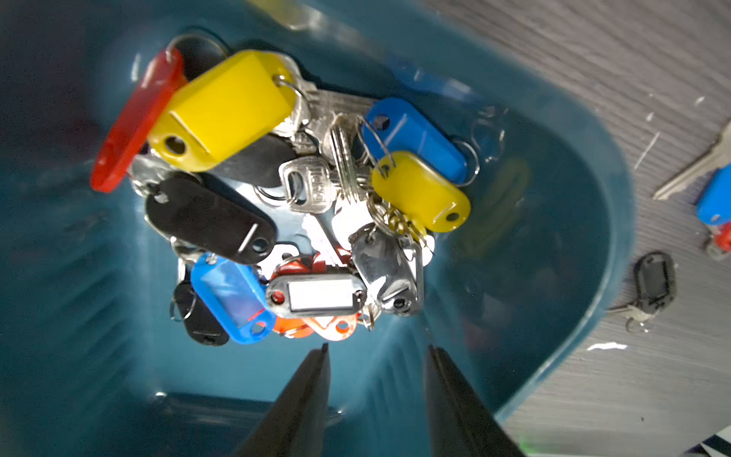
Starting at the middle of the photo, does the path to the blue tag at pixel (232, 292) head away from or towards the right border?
Away from.
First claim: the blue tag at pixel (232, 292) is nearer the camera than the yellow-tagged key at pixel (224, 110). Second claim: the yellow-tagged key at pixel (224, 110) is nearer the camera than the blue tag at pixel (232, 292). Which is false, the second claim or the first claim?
The first claim.
